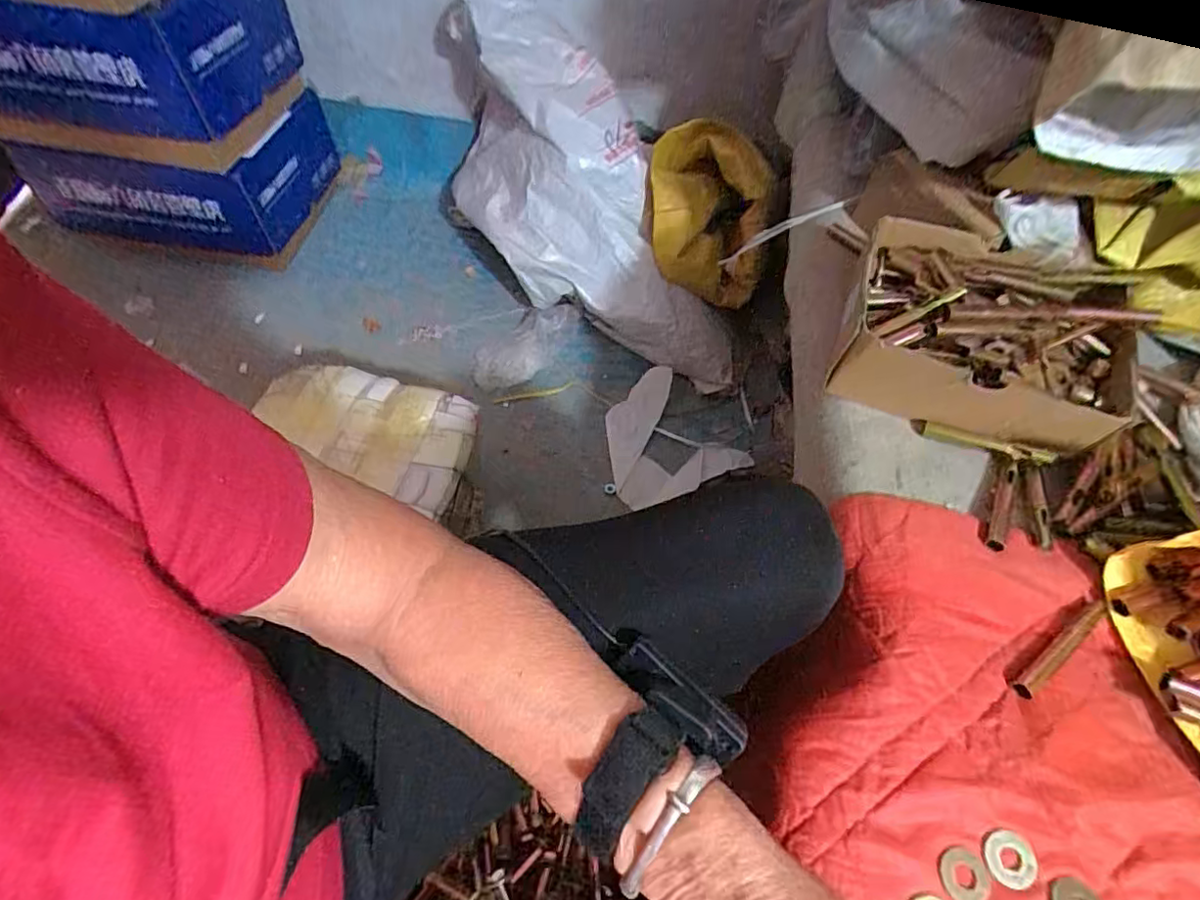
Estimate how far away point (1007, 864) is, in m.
0.295
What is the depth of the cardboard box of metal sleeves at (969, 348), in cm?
46.1
